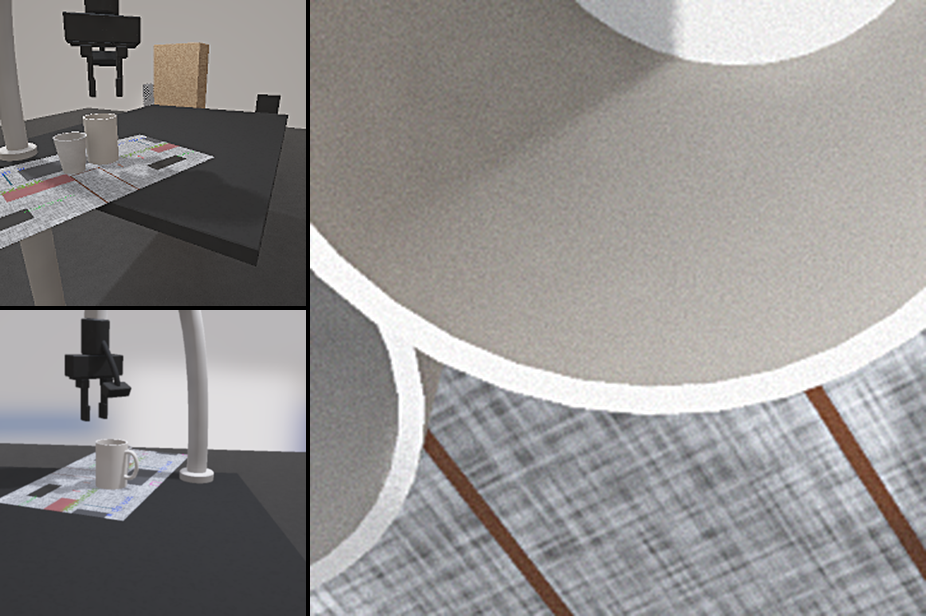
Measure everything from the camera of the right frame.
the point at (x=761, y=66) depth: 22.4 cm
the point at (x=719, y=116) depth beyond the point at (x=829, y=190): 3.8 cm
the point at (x=867, y=8) compared to the point at (x=749, y=533), nearer: The point at (x=867, y=8)
true distance the point at (x=719, y=116) to the point at (x=829, y=190): 4.2 cm
the point at (x=567, y=573) distance to camera: 28.2 cm
